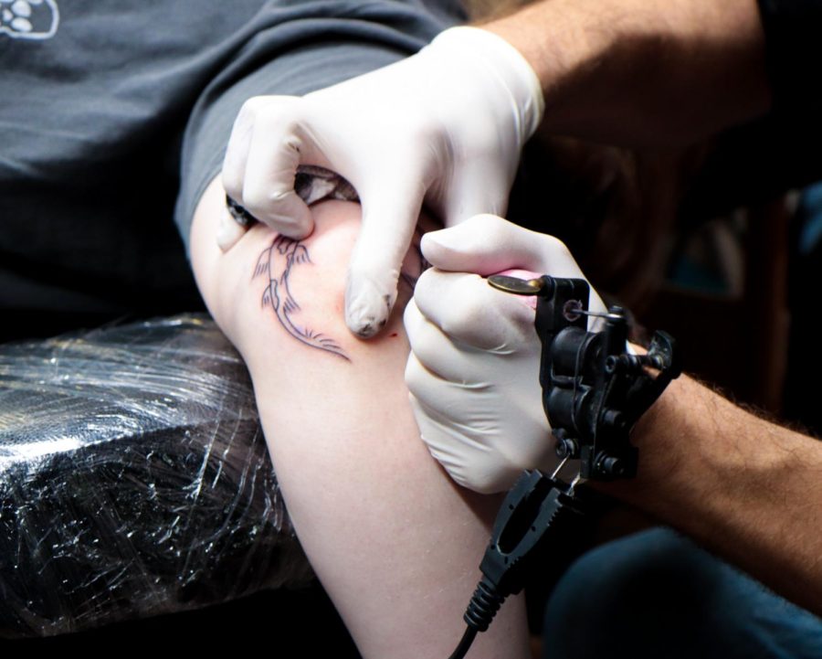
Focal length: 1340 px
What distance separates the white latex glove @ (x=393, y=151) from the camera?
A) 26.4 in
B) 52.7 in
A)
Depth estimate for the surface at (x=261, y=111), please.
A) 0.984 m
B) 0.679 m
B)
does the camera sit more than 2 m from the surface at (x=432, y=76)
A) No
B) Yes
A)
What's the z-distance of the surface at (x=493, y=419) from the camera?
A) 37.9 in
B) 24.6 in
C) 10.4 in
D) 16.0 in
B)
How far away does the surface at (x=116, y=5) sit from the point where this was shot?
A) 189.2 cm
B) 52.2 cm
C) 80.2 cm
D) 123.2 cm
C)
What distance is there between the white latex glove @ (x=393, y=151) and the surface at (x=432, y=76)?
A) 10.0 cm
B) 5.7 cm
B)
